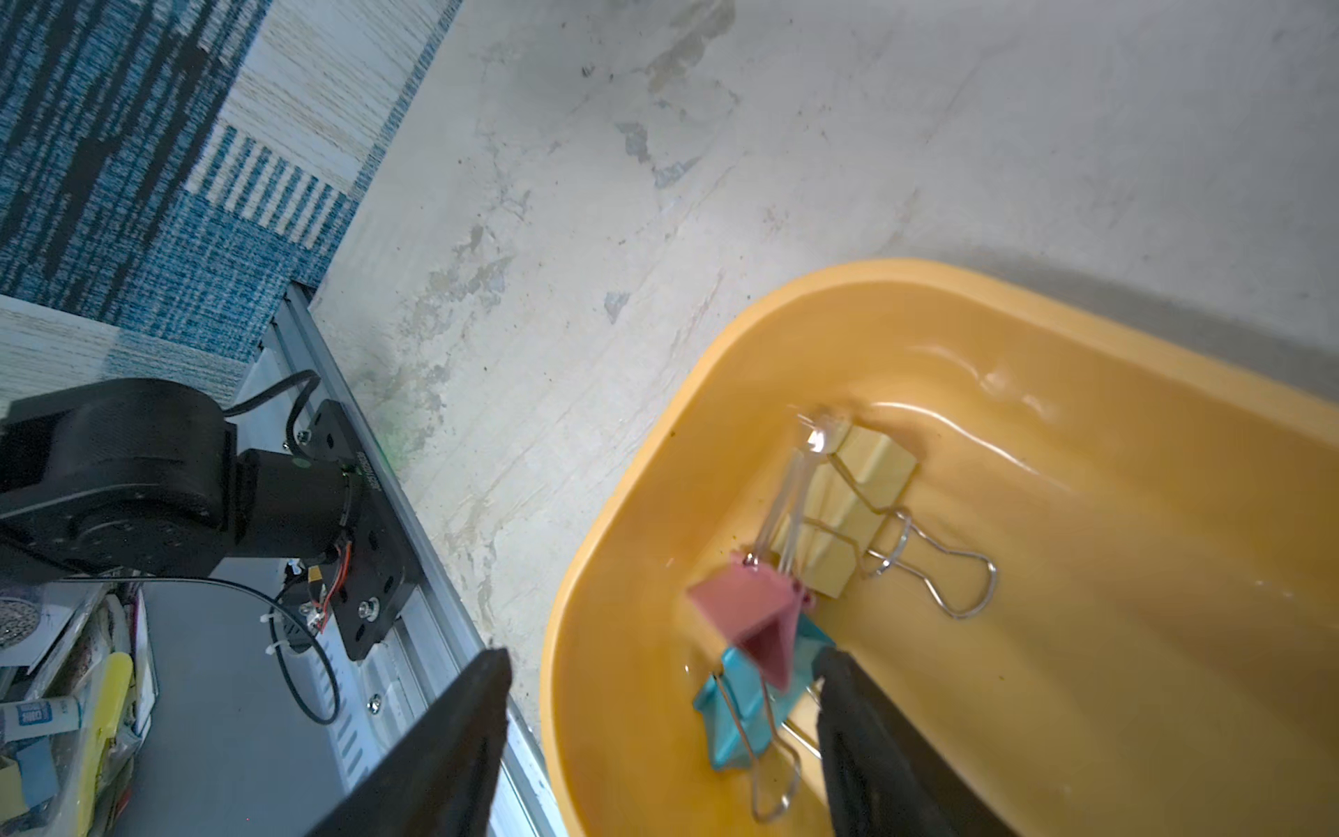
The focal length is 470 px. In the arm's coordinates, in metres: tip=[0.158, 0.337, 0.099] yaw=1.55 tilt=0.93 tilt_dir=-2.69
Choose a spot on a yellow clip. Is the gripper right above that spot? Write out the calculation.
Yellow clip: at (865, 492)
Where the gripper would land: (763, 654)
Error right in the image ≈ 0.032 m
Error up in the image ≈ 0.045 m
Image right, in the arm's axes = (cos(yaw), sin(yaw)) = (cos(1.55), sin(1.55)) = (0.021, 1.000)
Image up, in the arm's axes = (-sin(yaw), cos(yaw)) = (-1.000, 0.021)
Move = error right · image right + error up · image up = 0.032 · (0.021, 1.000) + 0.045 · (-1.000, 0.021) = (-0.044, 0.033) m
Goal = tip + move = (0.158, 0.337) + (-0.044, 0.033) = (0.114, 0.370) m
Distance to move = √((-0.044)² + 0.033²) = 0.055 m
Lined up (within 0.02 m)? 0.055 ≥ 0.02, so no
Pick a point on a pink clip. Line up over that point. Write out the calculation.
Pink clip: at (747, 605)
Where the gripper would land: (763, 654)
Error right in the image ≈ -0.004 m
Error up in the image ≈ 0.013 m
Image right, in the arm's axes = (cos(yaw), sin(yaw)) = (cos(1.55), sin(1.55)) = (0.021, 1.000)
Image up, in the arm's axes = (-sin(yaw), cos(yaw)) = (-1.000, 0.021)
Move = error right · image right + error up · image up = -0.004 · (0.021, 1.000) + 0.013 · (-1.000, 0.021) = (-0.013, -0.004) m
Goal = tip + move = (0.158, 0.337) + (-0.013, -0.004) = (0.145, 0.333) m
Distance to move = √((-0.013)² + (-0.004)²) = 0.014 m
Lined up to begin with (within 0.02 m)? 0.014 < 0.02, so yes
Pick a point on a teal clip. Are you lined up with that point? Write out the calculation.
Teal clip: at (724, 731)
Where the gripper would land: (763, 654)
Error right in the image ≈ -0.019 m
Error up in the image ≈ -0.024 m
Image right, in the arm's axes = (cos(yaw), sin(yaw)) = (cos(1.55), sin(1.55)) = (0.021, 1.000)
Image up, in the arm's axes = (-sin(yaw), cos(yaw)) = (-1.000, 0.021)
Move = error right · image right + error up · image up = -0.019 · (0.021, 1.000) + (-0.024) · (-1.000, 0.021) = (0.024, -0.020) m
Goal = tip + move = (0.158, 0.337) + (0.024, -0.020) = (0.182, 0.317) m
Distance to move = √(0.024² + (-0.020)²) = 0.031 m
Lined up (within 0.02 m)? 0.031 ≥ 0.02, so no
